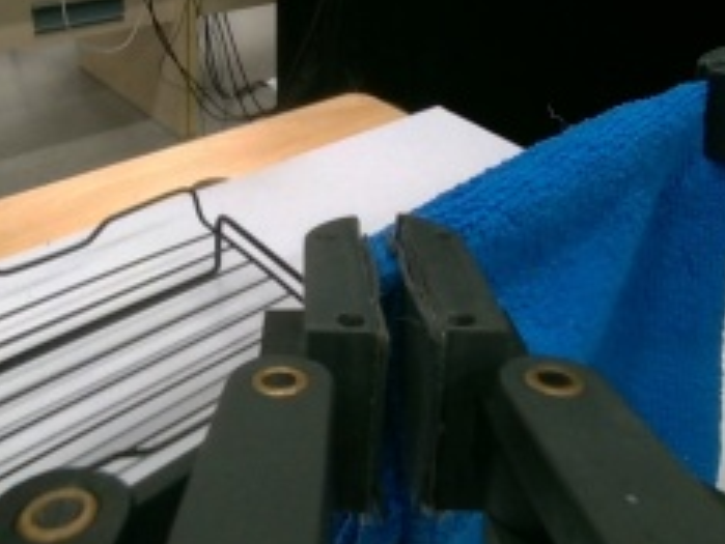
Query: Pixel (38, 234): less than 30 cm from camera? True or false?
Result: false
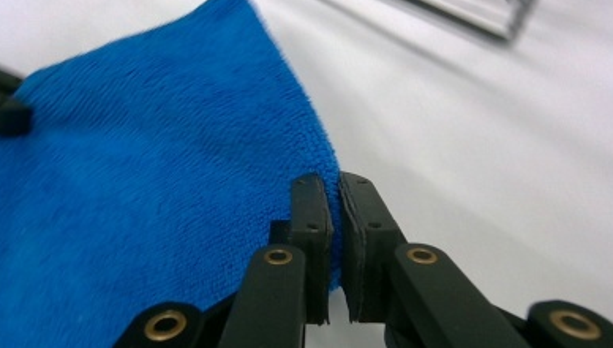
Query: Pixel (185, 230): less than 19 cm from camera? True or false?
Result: true
